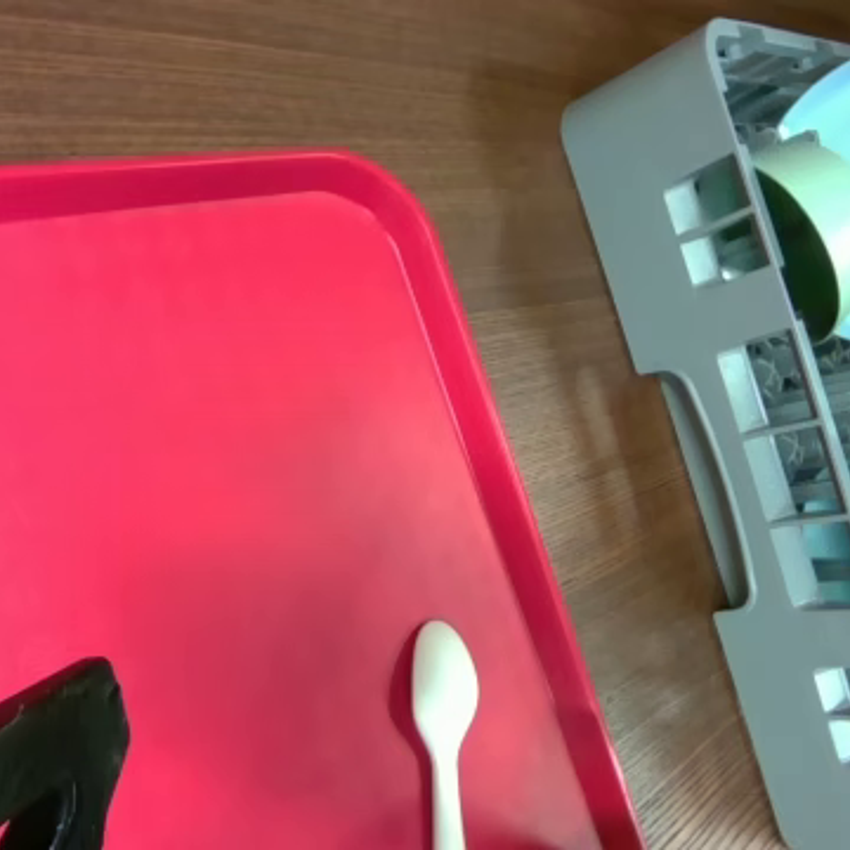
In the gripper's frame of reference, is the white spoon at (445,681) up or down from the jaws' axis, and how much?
Down: 166mm.
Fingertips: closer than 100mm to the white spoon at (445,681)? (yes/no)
No.
